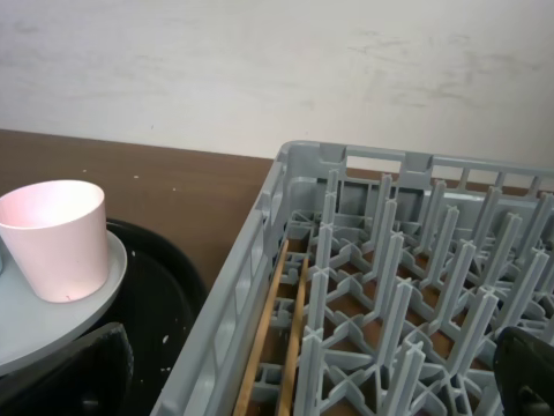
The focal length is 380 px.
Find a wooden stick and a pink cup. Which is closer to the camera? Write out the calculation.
Wooden stick: pixel (249, 374), depth ≈ 25.3 cm
Pink cup: pixel (47, 215), depth ≈ 32.0 cm
Compare the depths: 25.3 < 32.0
Answer: wooden stick
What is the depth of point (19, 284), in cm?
33.4
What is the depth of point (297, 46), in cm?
54.6
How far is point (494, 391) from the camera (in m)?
0.250
